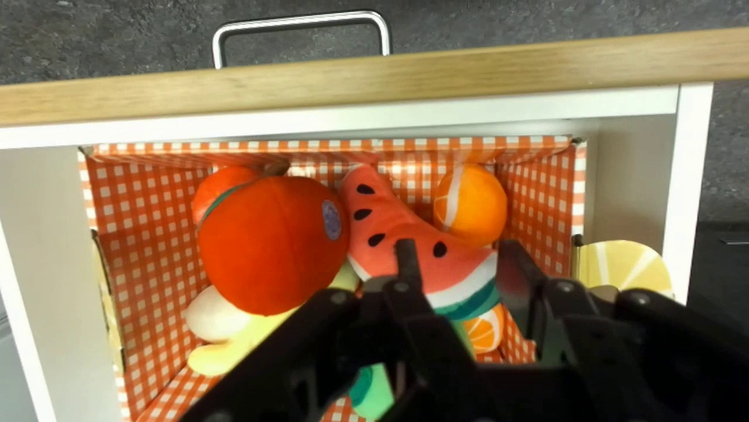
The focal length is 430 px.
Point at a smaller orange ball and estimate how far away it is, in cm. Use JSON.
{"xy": [477, 203], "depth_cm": 25.7}
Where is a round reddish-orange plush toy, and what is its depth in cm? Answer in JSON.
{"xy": [274, 243], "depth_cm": 20.9}
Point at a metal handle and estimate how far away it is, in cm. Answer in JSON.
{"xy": [301, 21], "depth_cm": 24.5}
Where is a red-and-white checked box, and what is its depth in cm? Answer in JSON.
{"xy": [146, 258], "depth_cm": 27.4}
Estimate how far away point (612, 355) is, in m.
0.090
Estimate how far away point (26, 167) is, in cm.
26.9
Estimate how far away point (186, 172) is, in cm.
30.1
